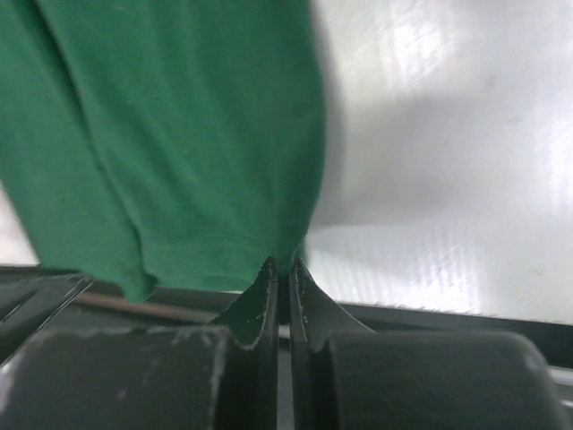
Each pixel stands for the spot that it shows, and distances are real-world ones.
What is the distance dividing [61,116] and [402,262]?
0.208 meters

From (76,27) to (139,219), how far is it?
0.338 ft

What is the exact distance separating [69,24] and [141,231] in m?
0.113

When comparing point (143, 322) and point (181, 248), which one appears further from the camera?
point (143, 322)

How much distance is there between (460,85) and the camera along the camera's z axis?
0.375ft

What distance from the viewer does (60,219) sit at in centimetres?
25.4

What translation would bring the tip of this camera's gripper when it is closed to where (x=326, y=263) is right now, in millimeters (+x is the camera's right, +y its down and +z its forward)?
(21, 4, 22)

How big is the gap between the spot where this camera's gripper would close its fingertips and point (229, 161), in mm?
53

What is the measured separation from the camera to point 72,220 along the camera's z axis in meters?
0.249

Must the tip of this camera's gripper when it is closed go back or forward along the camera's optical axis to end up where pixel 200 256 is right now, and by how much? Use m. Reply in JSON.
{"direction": "forward", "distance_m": 0.048}

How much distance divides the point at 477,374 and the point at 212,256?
0.174 metres

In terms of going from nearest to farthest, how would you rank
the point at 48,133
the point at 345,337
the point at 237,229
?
the point at 345,337, the point at 237,229, the point at 48,133

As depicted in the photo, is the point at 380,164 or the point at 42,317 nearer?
the point at 380,164

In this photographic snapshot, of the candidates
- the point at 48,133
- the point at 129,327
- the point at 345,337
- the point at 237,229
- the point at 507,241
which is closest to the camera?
the point at 345,337

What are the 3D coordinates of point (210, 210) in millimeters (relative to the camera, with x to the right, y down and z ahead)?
(-39, -5, 181)

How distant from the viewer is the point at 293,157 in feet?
0.483

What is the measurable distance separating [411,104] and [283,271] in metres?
0.076

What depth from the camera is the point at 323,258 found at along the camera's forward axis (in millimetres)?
170

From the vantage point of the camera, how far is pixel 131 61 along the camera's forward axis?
16.4 cm

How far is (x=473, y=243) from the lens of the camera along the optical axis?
137 mm

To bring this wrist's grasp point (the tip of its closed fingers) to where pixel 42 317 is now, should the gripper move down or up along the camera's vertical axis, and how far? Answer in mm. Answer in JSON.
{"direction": "down", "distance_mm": 52}

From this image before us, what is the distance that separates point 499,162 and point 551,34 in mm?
39

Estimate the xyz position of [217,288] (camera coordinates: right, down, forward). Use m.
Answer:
(-0.042, 0.041, 0.209)

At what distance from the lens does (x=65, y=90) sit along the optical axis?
0.192m

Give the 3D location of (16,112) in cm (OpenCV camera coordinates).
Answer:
(-17.5, -7.0, 22.4)

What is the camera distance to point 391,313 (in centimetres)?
16.7

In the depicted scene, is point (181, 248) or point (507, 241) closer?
point (507, 241)
